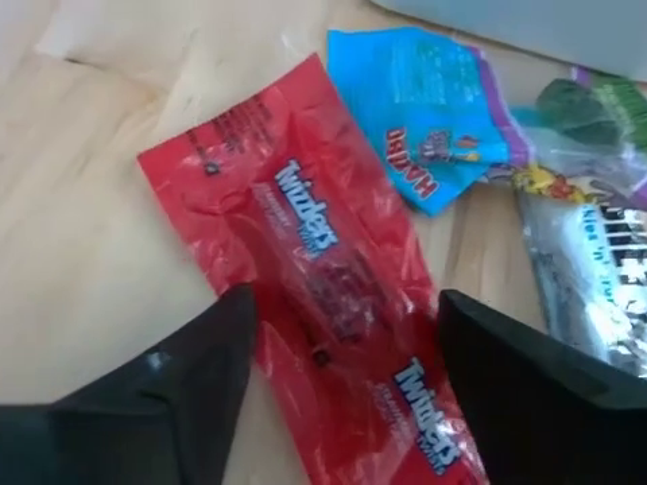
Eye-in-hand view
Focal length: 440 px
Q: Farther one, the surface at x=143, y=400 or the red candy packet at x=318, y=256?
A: red candy packet at x=318, y=256
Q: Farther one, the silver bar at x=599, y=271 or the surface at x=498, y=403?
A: silver bar at x=599, y=271
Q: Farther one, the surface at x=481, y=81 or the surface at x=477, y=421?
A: surface at x=481, y=81
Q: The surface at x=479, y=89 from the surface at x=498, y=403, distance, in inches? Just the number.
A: 3.0
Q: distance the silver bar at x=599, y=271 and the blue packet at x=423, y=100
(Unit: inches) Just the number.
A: 2.3
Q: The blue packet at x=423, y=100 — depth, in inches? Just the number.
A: 4.4
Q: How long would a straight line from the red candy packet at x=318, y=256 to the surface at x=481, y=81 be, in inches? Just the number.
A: 2.5
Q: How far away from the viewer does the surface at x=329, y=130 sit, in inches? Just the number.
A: 4.2
